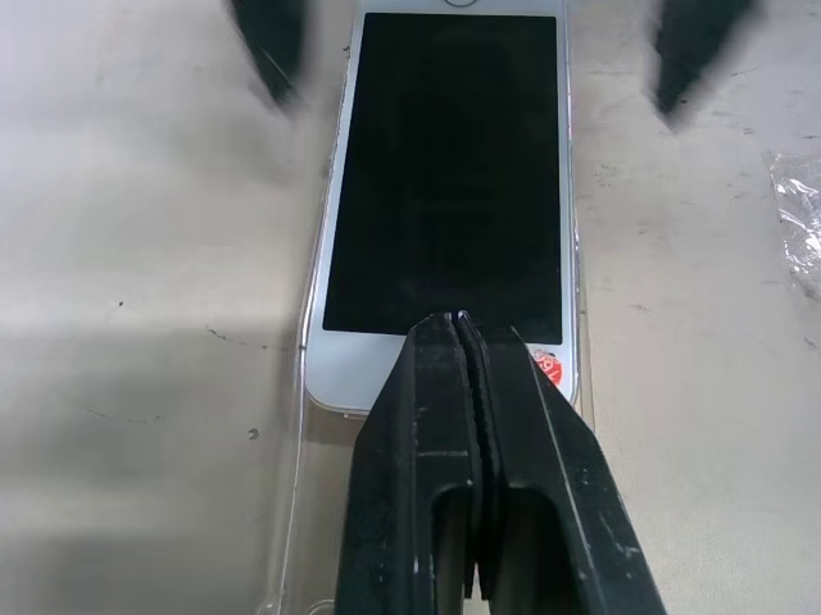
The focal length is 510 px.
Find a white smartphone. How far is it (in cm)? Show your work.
Pixel: (420, 223)
Opposite edges: (325, 206), (571, 206)
Size in pixels = 571 − 325 = 246 px
Actual size ≈ 5.5 cm
Depth = focal length × actual size ÷ size in pixels = 510 × 5.5 ÷ 246 = 11.4 cm
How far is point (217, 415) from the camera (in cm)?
10.3
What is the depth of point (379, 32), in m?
0.128
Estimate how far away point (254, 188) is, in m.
0.126
